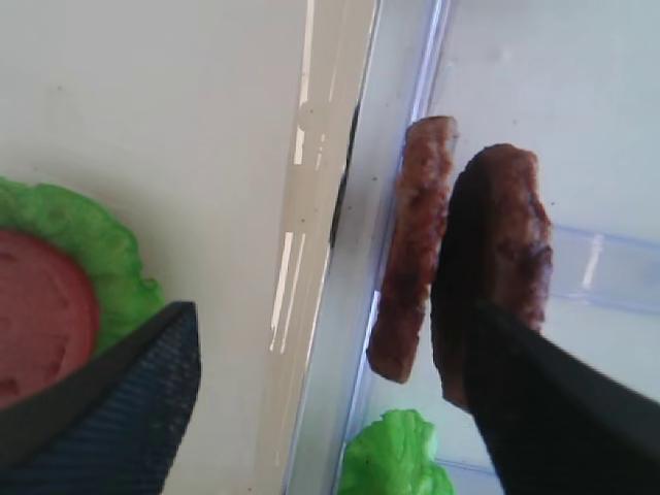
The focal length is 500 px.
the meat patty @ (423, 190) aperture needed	1.3 centimeters
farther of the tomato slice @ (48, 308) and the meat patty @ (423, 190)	The tomato slice
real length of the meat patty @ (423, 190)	8.3 centimeters
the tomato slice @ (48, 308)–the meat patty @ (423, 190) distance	16.7 centimeters
